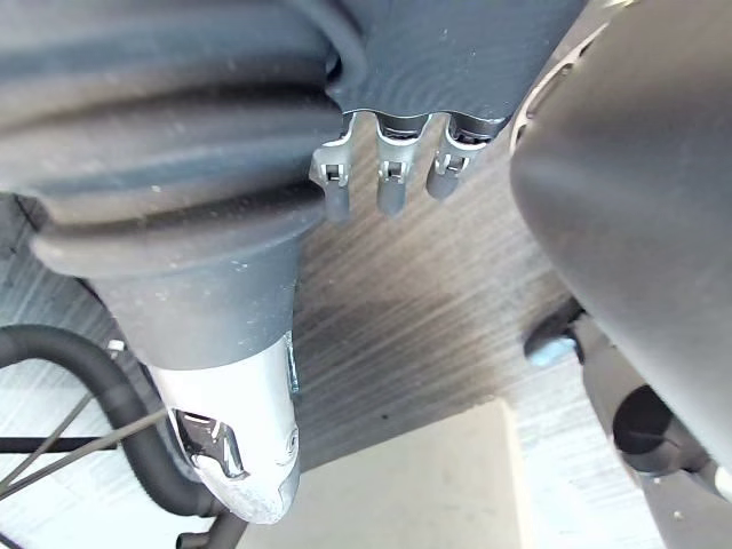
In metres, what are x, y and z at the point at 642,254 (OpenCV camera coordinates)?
(0.074, -0.009, 0.091)

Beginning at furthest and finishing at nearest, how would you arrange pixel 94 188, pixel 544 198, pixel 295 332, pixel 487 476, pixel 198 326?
pixel 295 332, pixel 487 476, pixel 544 198, pixel 198 326, pixel 94 188

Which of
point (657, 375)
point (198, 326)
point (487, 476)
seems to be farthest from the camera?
point (487, 476)

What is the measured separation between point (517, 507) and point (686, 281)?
63.0cm

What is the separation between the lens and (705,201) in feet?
0.245

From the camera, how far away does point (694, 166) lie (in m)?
0.077

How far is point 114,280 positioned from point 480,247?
2.137 ft

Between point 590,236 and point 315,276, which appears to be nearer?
point 590,236

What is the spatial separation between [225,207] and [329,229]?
66.1cm

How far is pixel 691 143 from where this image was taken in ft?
0.258

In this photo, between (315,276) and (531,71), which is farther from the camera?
(315,276)

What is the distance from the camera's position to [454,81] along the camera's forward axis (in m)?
0.068

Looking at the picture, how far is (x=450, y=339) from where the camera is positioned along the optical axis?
75.8 centimetres

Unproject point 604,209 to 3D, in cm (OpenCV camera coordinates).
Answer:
(7.3, -2.3, 10.3)

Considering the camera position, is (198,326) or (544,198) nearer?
(198,326)

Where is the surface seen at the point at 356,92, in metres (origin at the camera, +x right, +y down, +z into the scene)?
(0.000, -0.036, 0.064)

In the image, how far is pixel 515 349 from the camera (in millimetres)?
732

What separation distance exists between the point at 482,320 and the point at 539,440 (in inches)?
14.88

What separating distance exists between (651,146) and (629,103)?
19mm

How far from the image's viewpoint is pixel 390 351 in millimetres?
813

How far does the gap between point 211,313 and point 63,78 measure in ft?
0.118

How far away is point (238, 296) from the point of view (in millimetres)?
58

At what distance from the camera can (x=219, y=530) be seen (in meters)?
0.751
